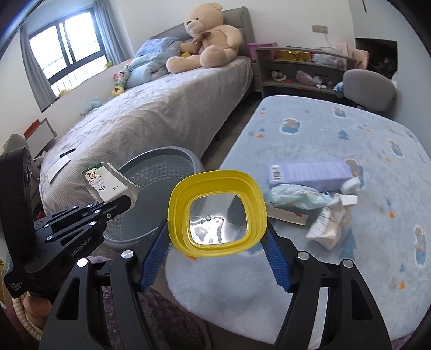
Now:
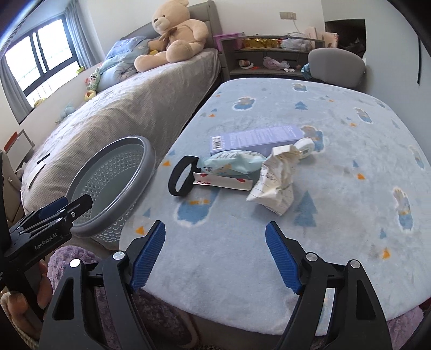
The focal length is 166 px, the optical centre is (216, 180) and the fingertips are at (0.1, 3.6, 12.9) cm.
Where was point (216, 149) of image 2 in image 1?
[276, 180]
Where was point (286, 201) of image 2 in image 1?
[337, 239]
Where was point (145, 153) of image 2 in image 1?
[197, 172]
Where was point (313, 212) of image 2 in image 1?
[353, 248]
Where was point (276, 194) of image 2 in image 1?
[335, 235]
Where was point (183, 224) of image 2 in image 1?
[240, 253]
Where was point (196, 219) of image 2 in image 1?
[254, 249]
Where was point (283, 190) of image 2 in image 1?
[338, 230]
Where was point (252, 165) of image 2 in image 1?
[314, 205]
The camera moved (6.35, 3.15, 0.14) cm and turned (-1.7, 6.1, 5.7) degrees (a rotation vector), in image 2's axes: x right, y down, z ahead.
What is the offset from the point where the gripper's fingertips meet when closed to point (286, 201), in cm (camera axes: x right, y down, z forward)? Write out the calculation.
In image 1: (337, 239)
Lens distortion: too large to triangulate
Estimated depth ≈ 18.7 cm
Right of the camera ≈ 8.6 cm
Down from the camera ≈ 2.5 cm
From the fingertips = (right, down, depth) - fingertips = (8.6, 2.5, 18.7) - (0.1, 3.6, 12.9) = (8.5, -1.1, 5.8) cm
Between the fingers? no
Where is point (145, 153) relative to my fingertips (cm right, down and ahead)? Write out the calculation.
In image 1: (197, 172)
Lens distortion: too large to triangulate
Estimated depth ≈ 28.3 cm
Right of the camera ≈ -12.9 cm
Down from the camera ≈ -5.0 cm
From the fingertips = (right, down, depth) - fingertips = (-12.9, -5.0, 28.3) - (0.1, 3.6, 12.9) = (-13.0, -8.6, 15.4) cm
Between the fingers? no
